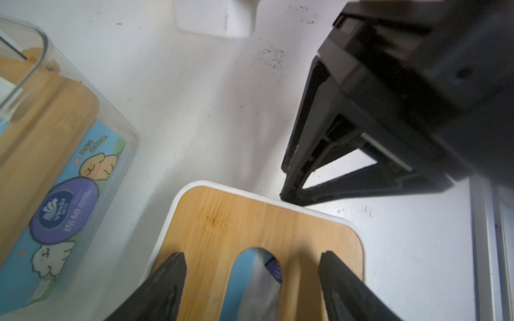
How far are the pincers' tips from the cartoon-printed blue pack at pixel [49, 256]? The fingertips are 16.2cm from the cartoon-printed blue pack at pixel [49, 256].
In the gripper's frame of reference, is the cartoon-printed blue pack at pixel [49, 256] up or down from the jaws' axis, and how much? The up/down move of the end effector in its own frame that lines it up with the cartoon-printed blue pack at pixel [49, 256] is 3.6cm down.
